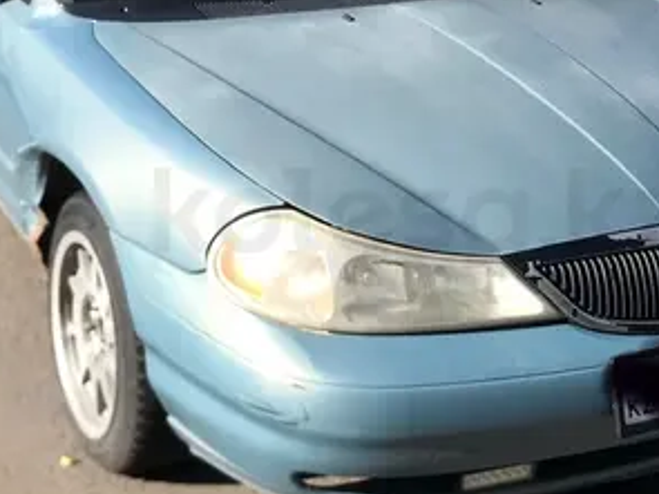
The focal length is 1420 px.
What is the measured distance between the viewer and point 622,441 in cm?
269

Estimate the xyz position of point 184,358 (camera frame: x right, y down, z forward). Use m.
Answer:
(-0.28, 0.22, 2.82)

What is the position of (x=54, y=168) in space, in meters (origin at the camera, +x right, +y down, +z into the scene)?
(-0.65, -0.19, 3.41)

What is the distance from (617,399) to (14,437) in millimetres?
1592

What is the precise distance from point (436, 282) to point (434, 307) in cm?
5

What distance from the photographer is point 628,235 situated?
272 cm

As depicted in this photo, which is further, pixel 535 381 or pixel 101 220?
pixel 101 220

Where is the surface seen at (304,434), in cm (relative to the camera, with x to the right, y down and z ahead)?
(-4, 34, 263)

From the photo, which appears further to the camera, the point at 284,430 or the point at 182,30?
the point at 182,30

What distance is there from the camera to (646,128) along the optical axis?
9.95 ft

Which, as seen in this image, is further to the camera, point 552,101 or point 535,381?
point 552,101

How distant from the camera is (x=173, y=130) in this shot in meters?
2.97

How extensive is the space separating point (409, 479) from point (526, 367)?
1.07 feet

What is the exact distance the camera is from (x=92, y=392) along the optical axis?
3.38 meters

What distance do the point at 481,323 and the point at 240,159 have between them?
59 cm

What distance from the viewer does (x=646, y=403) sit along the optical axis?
8.79 feet

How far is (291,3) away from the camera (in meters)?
3.62

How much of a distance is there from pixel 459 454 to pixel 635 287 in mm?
467

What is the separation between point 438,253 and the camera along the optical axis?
2665mm

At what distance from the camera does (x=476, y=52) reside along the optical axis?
3.34 metres

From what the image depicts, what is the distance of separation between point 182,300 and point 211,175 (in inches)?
9.9
